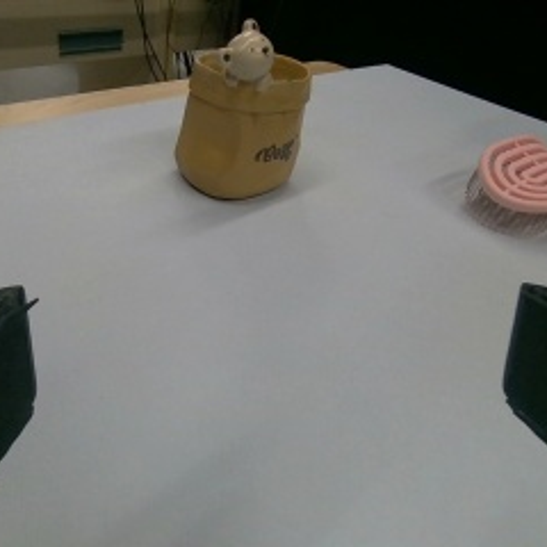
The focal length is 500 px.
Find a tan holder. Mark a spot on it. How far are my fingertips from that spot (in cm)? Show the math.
Where the fingertips would meet: pixel (259, 306), depth ≈ 11.4 cm
Tan holder: pixel (238, 142), depth ≈ 30.3 cm
Ahead = object depth - fingertip depth = 30.3 - 11.4 = 18.9 cm
Right of the fingertips ≈ 0.3 cm
Down from the fingertips ≈ -8.8 cm
Straight-line distance = √(ahead² + right² + down²) = √(18.9² + 0.3² + (-8.8)²) = 20.9 cm
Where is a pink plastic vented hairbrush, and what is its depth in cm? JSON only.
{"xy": [536, 188], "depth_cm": 33.1}
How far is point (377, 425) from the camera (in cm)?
19.9
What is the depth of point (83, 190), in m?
0.320
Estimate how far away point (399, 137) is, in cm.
45.9
